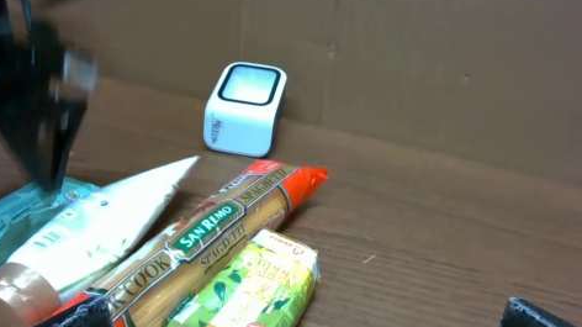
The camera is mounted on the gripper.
<question>How far is the spot at (x=507, y=28) from me, looking through this camera in millimeters? Roughly is fine. Leave out the unit.</question>
<answer>500</answer>
<question>How far is the spot at (x=135, y=295) from me, looking through this camera in millimeters? Roughly is fine. Leave out the unit.</question>
<answer>249</answer>
<question>How far is the spot at (x=258, y=162) from me, looking through this camera in millimeters? Roughly is fine. Leave out the unit.</question>
<answer>419</answer>
<question>How far is the spot at (x=562, y=101) from me, looking through this camera in millimeters? Roughly is fine. Leave out the unit.</question>
<answer>509</answer>
<question>How far is the spot at (x=576, y=186) from me, looking through this camera in millimeters? Roughly is fine. Leave out the unit.</question>
<answer>535</answer>
